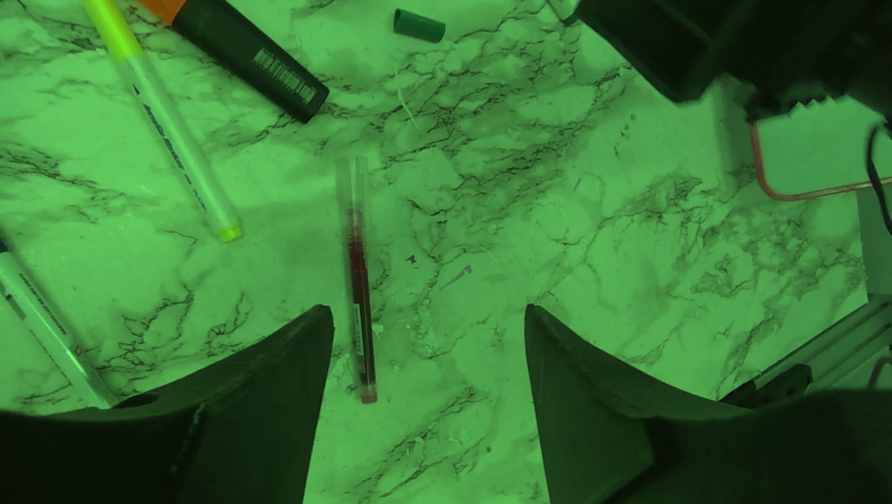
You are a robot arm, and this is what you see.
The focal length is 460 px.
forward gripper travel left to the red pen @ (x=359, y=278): 7.6 cm
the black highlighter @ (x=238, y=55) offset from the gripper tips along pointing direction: 13.7 cm
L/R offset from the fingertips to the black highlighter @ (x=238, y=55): 9.5 cm to the left
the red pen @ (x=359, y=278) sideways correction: 4.4 cm to the left
